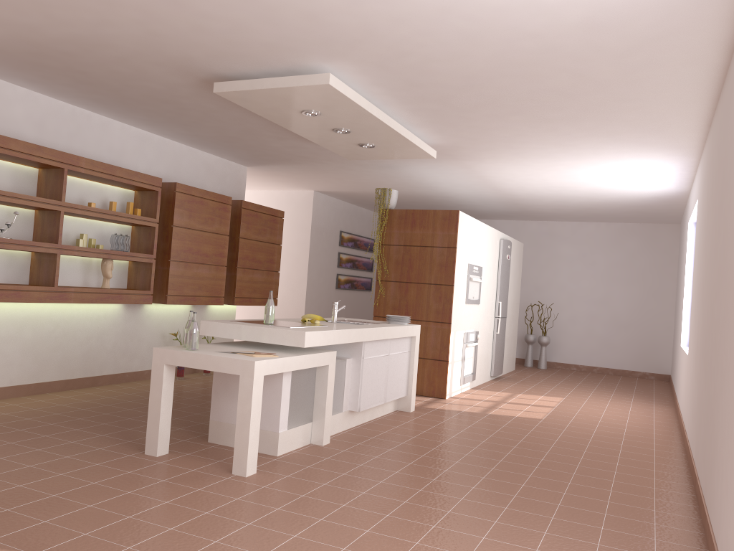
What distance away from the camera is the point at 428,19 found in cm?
327

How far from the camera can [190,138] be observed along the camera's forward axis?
6.53 m

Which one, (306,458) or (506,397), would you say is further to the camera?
(506,397)

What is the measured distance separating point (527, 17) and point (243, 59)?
6.00 ft

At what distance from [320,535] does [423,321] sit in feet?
13.8

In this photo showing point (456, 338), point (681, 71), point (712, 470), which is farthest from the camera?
point (456, 338)

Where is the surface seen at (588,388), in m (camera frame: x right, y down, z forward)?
(2.94, 1.50, 8.44)

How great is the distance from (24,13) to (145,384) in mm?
3698

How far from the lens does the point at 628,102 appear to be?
4345 millimetres

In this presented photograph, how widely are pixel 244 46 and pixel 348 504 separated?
2694 mm

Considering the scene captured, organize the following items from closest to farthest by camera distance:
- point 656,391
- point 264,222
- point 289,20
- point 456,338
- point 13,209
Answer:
point 289,20, point 13,209, point 456,338, point 264,222, point 656,391

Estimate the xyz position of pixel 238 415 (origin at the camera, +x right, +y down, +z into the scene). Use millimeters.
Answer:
(-723, 784, 3574)

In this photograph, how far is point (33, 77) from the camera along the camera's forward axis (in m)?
4.79

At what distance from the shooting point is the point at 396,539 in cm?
280

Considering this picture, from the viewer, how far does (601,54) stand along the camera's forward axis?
3552 millimetres

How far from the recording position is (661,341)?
10144 millimetres

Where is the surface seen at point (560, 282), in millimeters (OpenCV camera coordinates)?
(3289, 116, 10823)

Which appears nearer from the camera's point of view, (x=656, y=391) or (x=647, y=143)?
(x=647, y=143)

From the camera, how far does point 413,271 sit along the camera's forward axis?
272 inches

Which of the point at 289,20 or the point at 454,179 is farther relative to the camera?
the point at 454,179

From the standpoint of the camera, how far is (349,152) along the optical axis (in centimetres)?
596

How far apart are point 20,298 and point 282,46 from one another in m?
2.77

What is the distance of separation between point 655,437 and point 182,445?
3960 millimetres
